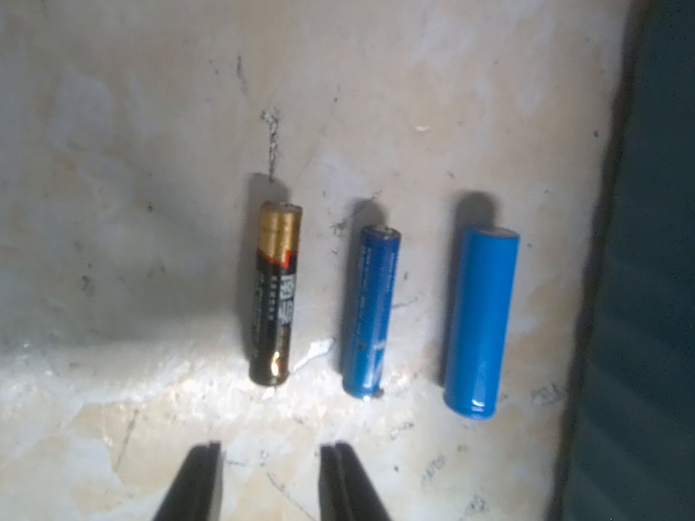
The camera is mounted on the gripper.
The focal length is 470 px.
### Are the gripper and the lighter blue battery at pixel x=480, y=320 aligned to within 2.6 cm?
No.

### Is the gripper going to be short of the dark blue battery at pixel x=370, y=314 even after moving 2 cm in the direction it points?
Yes.

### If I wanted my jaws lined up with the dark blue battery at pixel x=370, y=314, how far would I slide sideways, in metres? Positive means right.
0.022

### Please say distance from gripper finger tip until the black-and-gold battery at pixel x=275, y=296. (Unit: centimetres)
3.4

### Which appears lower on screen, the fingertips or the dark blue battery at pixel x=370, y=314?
The fingertips.

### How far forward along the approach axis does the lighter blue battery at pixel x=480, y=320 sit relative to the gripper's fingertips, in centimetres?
3.5

